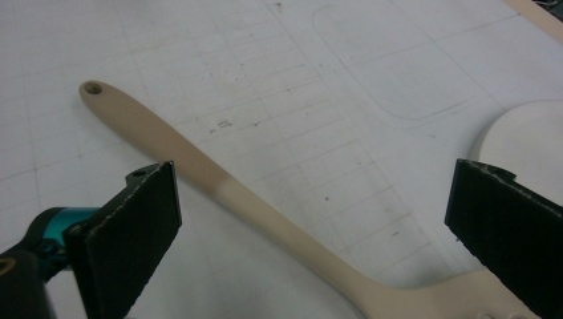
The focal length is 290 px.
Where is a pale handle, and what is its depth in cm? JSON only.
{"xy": [125, 116], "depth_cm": 17.7}
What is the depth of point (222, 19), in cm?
25.1
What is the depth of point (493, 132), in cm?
20.2
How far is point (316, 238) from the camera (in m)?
0.164
